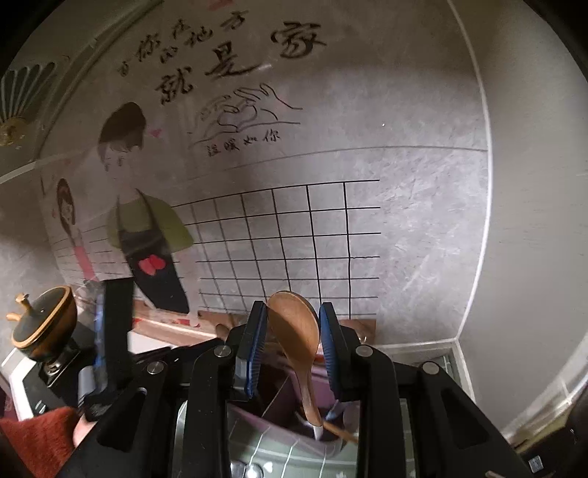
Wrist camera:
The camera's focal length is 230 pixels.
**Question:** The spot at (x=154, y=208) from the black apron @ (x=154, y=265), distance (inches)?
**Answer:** 4.6 inches

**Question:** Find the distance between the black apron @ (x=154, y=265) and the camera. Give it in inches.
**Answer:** 14.4 inches

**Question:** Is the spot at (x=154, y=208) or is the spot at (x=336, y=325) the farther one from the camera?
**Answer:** the spot at (x=154, y=208)

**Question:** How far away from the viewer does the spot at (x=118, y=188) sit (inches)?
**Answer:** 12.2 inches

